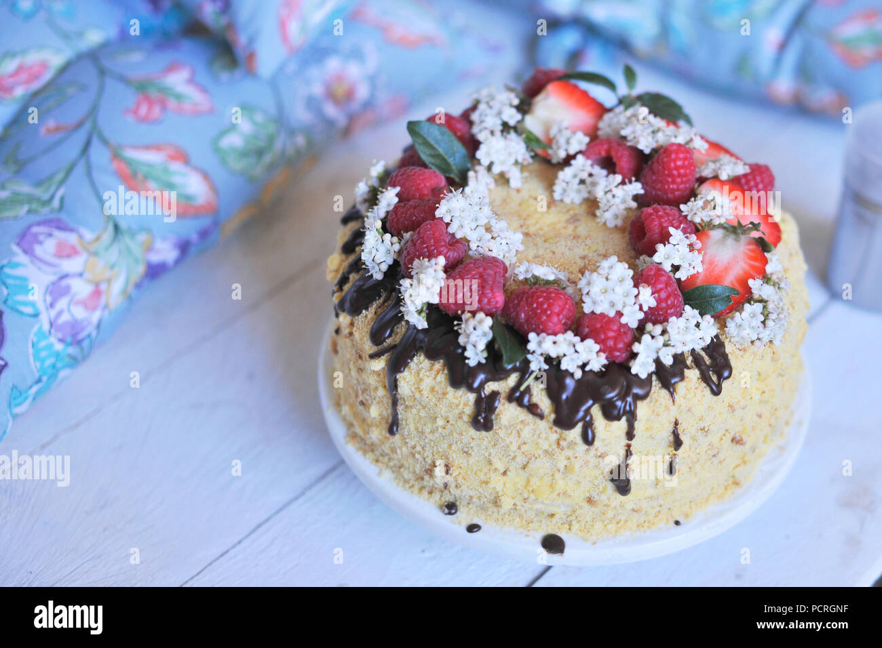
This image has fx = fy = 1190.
How much is the width of the cake seen at 567,314 in millimeters? Answer in JSON.
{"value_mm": 187}

Is the sliced strawberry seen at 728,264 more than 20 mm in width? Answer in JSON.
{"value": true}

Whats the length of the raspberry seen at 540,310
Give it in millimeters. Answer in JSON.
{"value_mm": 26}

Checking: how far is the raspberry seen at 540,310 from my camera right now in millimeters? Answer in JSON.
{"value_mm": 437}

